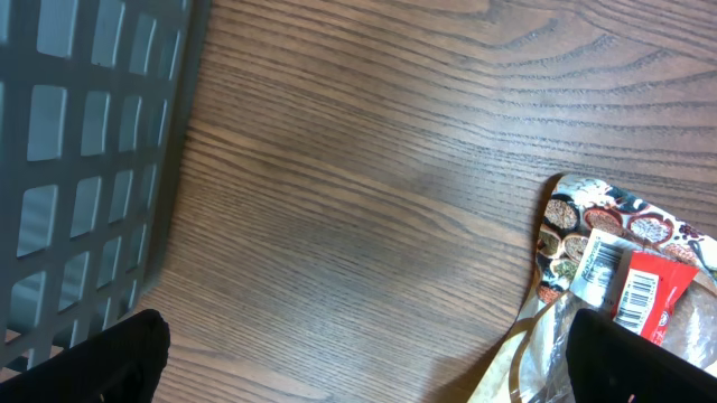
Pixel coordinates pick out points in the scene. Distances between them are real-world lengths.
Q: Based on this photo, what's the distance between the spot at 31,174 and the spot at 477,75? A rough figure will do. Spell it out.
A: two hundred sixteen millimetres
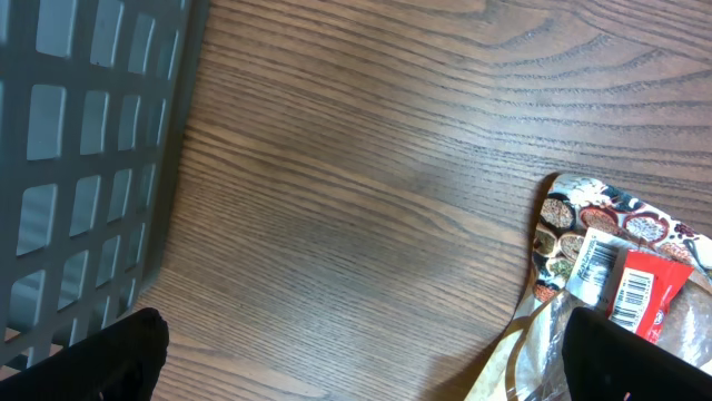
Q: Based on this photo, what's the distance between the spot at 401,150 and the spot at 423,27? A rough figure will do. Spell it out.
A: seventy-five millimetres
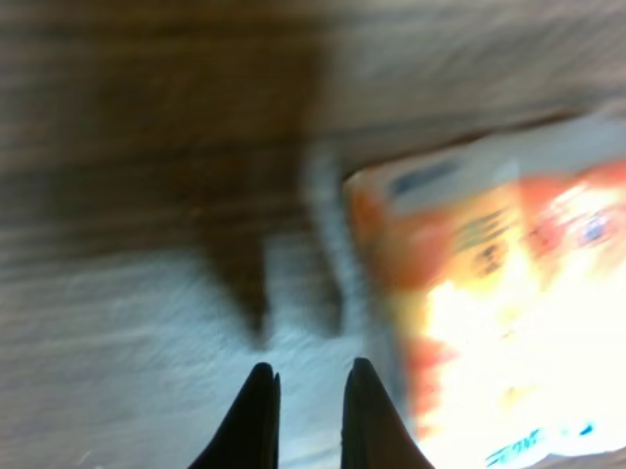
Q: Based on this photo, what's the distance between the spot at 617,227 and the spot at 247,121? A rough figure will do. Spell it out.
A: sixty-six millimetres
